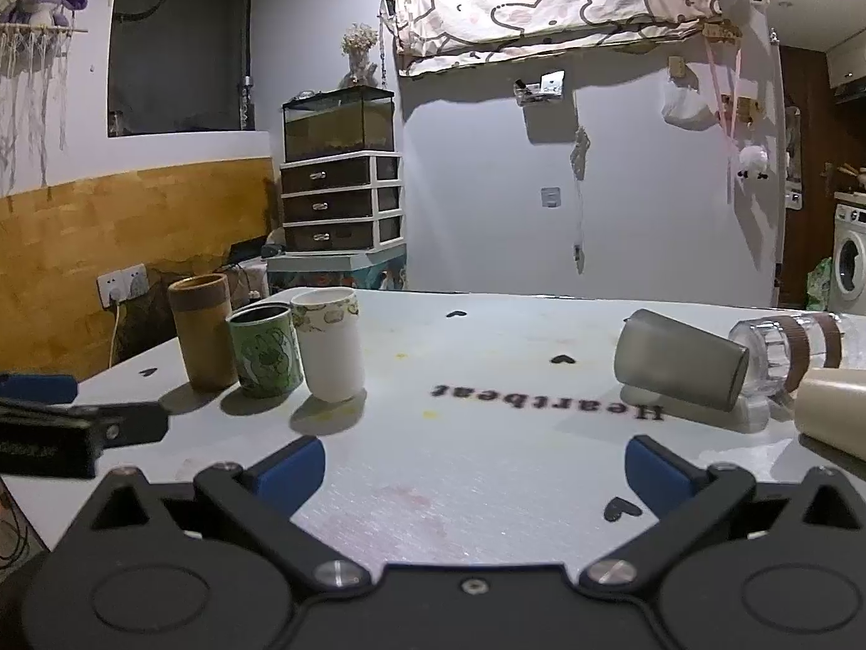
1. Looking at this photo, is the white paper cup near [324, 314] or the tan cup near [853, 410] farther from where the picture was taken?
the white paper cup
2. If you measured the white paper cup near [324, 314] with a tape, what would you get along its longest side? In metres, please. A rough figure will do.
0.11 metres
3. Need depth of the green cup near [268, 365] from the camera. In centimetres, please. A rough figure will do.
43 centimetres
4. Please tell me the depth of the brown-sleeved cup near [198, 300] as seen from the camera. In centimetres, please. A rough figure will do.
42 centimetres
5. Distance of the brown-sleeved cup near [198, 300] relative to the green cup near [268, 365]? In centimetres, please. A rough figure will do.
11 centimetres
